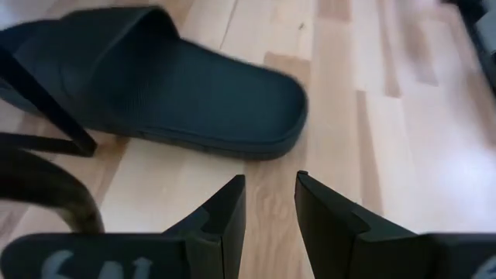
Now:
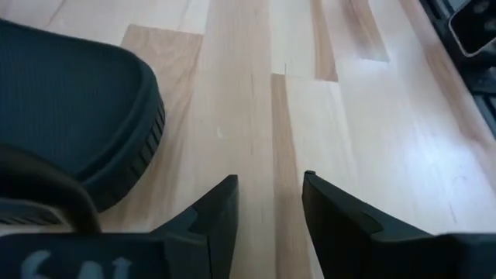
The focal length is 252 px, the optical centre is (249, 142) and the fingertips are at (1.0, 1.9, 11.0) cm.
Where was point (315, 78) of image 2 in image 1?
[385, 95]
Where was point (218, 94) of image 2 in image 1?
[323, 102]
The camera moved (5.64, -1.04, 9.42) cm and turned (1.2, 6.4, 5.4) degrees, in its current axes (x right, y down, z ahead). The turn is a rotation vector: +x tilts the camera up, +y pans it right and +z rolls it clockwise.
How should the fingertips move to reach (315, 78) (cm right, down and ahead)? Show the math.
In image 1: (385, 95)
Lens distortion: small
With the camera's turn undone = (385, 95) rotated by (-1.2, -6.4, -5.4) degrees = (346, 92)
Parallax in x = 346 - 315 = 31 px
Pixels from centre = 346 - 249 = 97 px
Depth = (focal length * move right - pixels from centre * move ahead) / parallax = (252 * 5.64 - 97 * 9.42) / 31 = (1421.28 - 913.74) / 31 = 507.54 / 31 = 16.4 cm
Right of the camera = (x - centre x) * depth / focal length = (315 - 249) * 16.4 / 252 = 4.3 cm
Down from the camera = (y - centre y) * depth / focal length = (78 - 142) * 16.4 / 252 = -4.2 cm
Offset = (right, down, depth) - fingertips = (4.3, -4.2, 16.4) - (1.0, 1.9, 11.0) = (3.3, -6.1, 5.4) cm
Between the fingers? no
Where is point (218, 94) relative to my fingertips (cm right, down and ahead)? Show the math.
In image 1: (323, 102)
Lens distortion: small
With the camera's turn undone = (323, 102) rotated by (-1.2, -6.4, -5.4) degrees = (289, 103)
Parallax in x = 289 - 218 = 71 px
Pixels from centre = 289 - 249 = 40 px
Depth = (focal length * move right - pixels from centre * move ahead) / parallax = (252 * 5.64 - 40 * 9.42) / 71 = (1421.28 - 376.8) / 71 = 1044.48 / 71 = 14.7 cm
Right of the camera = (x - centre x) * depth / focal length = (218 - 249) * 14.7 / 252 = -1.8 cm
Down from the camera = (y - centre y) * depth / focal length = (94 - 142) * 14.7 / 252 = -2.8 cm
Offset = (right, down, depth) - fingertips = (-1.8, -2.8, 14.7) - (1.0, 1.9, 11.0) = (-2.8, -4.7, 3.7) cm
Between the fingers? no
